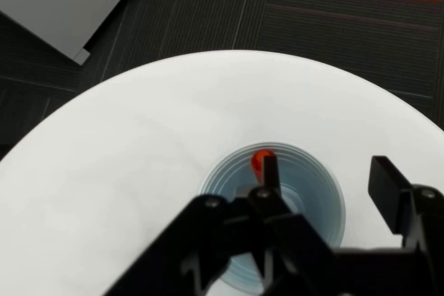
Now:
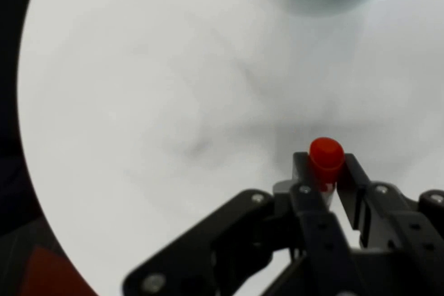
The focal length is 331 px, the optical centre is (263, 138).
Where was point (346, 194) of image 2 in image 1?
on the gripper
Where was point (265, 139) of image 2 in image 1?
out of view
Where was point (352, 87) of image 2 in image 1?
out of view
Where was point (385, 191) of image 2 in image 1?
on the gripper
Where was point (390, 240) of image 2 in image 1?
on the gripper
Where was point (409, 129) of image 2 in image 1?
out of view
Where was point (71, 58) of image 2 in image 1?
out of view
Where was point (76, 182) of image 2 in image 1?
out of view
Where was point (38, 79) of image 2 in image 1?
out of view
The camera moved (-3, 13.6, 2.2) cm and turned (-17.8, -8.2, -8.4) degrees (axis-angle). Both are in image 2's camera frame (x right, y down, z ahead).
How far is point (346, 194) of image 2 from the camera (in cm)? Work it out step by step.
Same point in image 1: it moves with the camera, so can't triangulate
Depth ~ 14.9 cm
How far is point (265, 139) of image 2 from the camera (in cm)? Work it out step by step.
Same point in image 1: out of view, so can't triangulate
Depth ~ 33.0 cm
